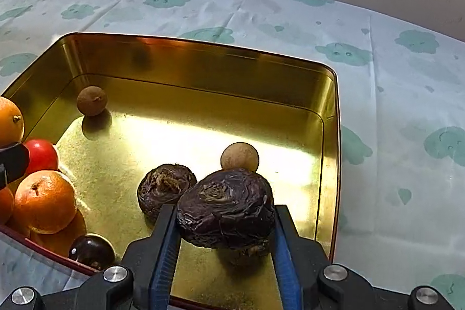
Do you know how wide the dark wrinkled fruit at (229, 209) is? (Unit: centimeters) Approximately 3.5 cm
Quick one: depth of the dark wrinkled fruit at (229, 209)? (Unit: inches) Approximately 4.2 in
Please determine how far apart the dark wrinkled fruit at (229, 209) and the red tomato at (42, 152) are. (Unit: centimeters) Approximately 15.5 cm
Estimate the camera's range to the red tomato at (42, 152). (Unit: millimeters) Approximately 192 mm
